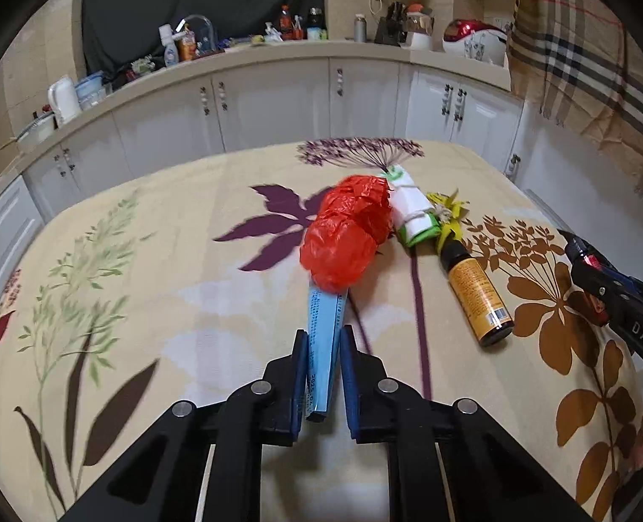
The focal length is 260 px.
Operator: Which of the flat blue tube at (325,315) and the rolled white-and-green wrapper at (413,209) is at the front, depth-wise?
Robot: flat blue tube
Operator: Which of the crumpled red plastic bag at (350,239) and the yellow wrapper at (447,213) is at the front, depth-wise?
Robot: crumpled red plastic bag
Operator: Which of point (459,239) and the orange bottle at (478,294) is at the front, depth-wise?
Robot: orange bottle at (478,294)
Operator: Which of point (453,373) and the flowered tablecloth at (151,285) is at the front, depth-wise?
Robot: point (453,373)
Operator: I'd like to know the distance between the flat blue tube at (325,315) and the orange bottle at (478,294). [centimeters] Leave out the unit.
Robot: 9.1
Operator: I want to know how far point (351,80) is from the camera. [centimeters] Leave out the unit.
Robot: 84.7
